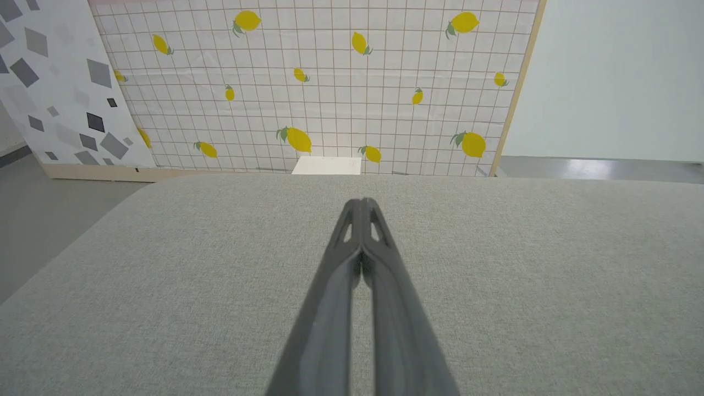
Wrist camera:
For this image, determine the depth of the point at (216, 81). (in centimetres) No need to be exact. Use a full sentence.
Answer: The distance from the camera to the point at (216, 81) is 86 cm.
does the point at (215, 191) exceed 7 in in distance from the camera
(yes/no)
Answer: yes
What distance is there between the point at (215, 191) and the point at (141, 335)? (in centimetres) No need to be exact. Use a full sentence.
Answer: Between the point at (215, 191) and the point at (141, 335), the distance is 23 cm.
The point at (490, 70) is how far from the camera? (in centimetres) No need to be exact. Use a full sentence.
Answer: The point at (490, 70) is at a depth of 79 cm.
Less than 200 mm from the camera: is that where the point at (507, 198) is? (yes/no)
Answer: no
